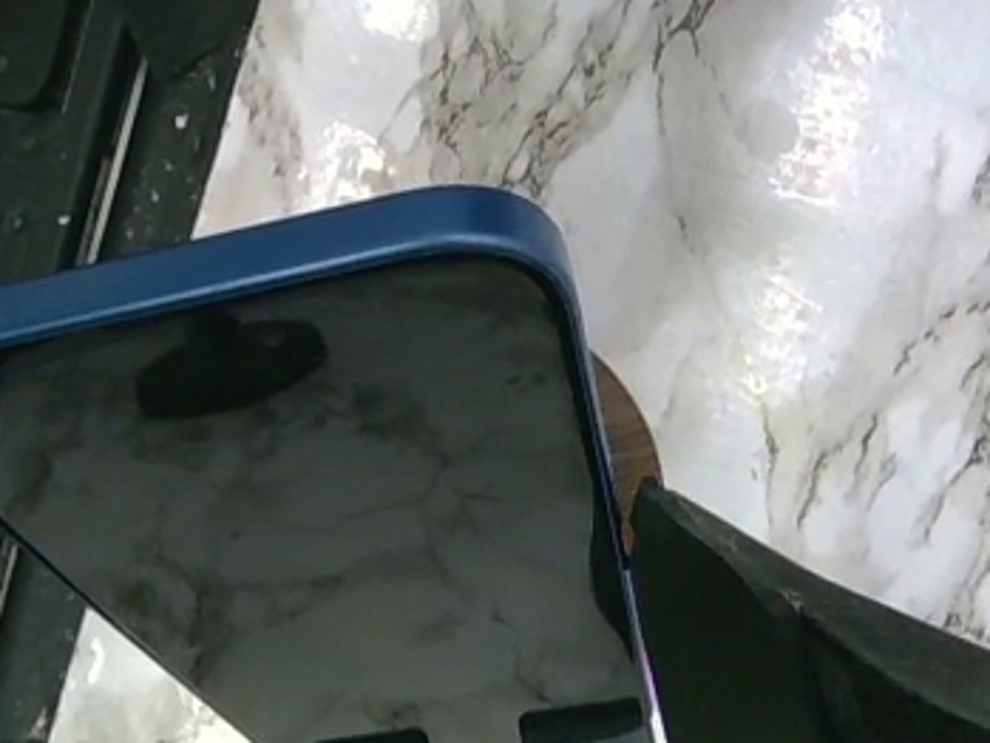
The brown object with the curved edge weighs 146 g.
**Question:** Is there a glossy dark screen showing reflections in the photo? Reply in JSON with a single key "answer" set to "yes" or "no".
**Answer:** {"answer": "yes"}

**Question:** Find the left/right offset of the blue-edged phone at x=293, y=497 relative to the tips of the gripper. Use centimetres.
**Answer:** Around 0.1 centimetres left.

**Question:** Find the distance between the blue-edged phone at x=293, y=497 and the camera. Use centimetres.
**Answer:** Looks like 12.8 centimetres.

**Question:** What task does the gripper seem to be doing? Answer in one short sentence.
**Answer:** It seems to be picking up or handling a phone.

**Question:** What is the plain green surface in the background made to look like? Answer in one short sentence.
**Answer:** The surface isn't plain green; it is whitish with grey veins, like marble.

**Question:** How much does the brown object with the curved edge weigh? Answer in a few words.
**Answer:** 146 g

